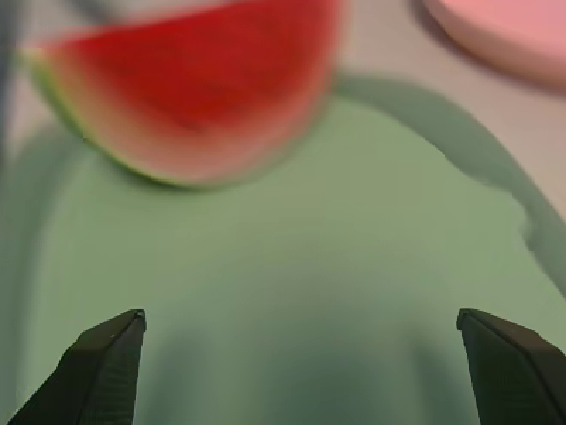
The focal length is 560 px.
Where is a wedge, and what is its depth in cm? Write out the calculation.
Pixel: (195, 85)
Opposite edges: (184, 12), (224, 181)
Apparent size = sqrt((224 - 184)^2 + (181 - 12)^2) = 174 px
Actual size ≈ 6.3 cm
Distance = focal length * actual size / apparent size = 560 * 6.3 / 174 = 20.3 cm
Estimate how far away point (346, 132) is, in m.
0.25
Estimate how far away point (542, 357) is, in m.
0.10
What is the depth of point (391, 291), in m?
0.20
